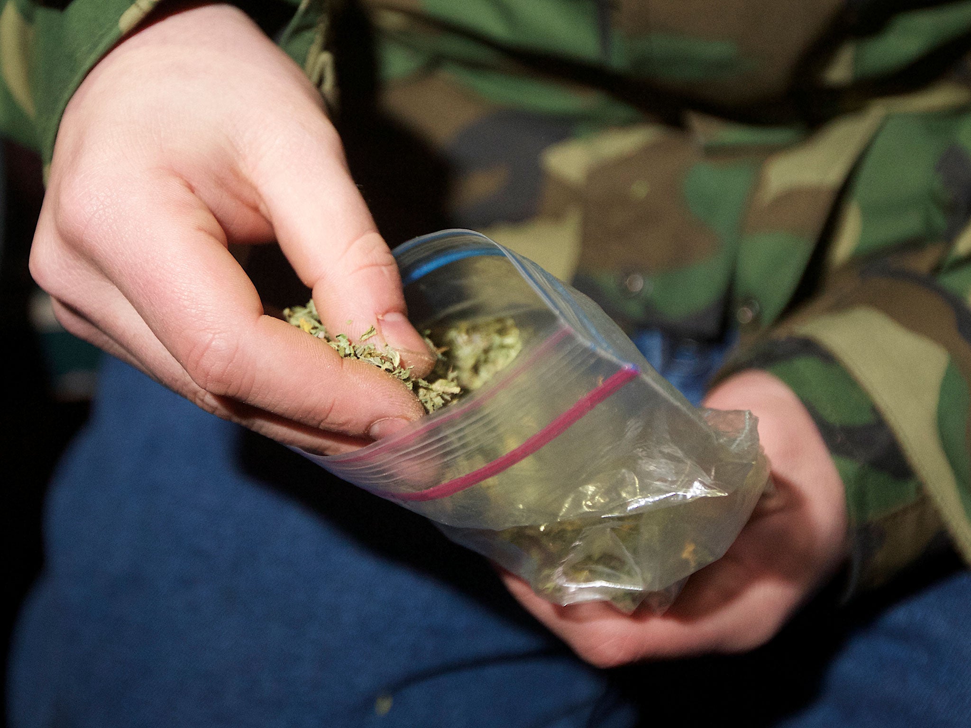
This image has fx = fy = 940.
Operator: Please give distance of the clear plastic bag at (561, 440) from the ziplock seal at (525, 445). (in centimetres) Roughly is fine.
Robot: 1 centimetre.
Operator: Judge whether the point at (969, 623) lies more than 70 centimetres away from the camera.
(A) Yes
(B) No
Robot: (B) No
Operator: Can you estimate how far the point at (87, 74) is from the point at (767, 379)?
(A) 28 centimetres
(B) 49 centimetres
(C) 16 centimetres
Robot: (A) 28 centimetres
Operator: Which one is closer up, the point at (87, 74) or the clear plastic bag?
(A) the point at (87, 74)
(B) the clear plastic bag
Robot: (B) the clear plastic bag
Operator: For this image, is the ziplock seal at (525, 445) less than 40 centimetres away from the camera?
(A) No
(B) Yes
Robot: (B) Yes
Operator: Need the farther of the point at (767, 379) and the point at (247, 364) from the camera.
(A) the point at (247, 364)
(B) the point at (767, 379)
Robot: (B) the point at (767, 379)
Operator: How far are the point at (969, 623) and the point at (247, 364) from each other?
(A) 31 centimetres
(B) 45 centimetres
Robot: (A) 31 centimetres
